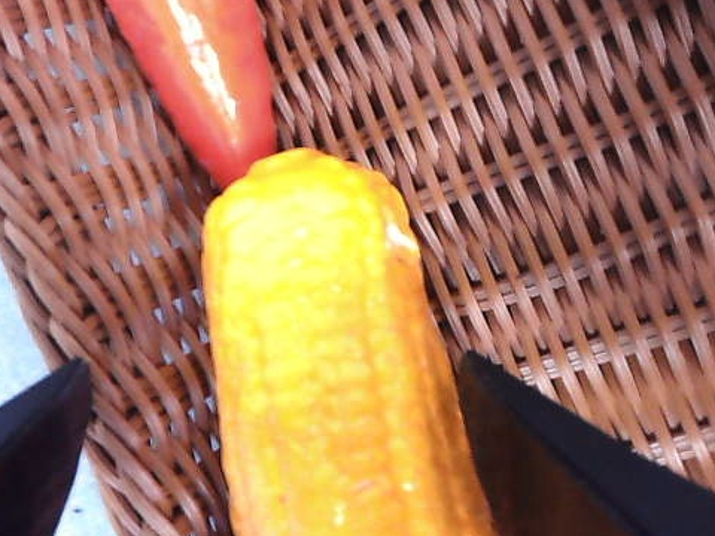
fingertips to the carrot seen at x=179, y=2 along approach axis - 3.6 cm
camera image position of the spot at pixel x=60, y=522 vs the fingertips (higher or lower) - lower
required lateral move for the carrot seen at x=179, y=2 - left
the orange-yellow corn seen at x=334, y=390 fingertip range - 1.3 cm
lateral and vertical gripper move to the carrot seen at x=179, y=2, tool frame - left: 2.1 cm and up: 6.3 cm
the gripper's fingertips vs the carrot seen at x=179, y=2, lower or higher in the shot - lower
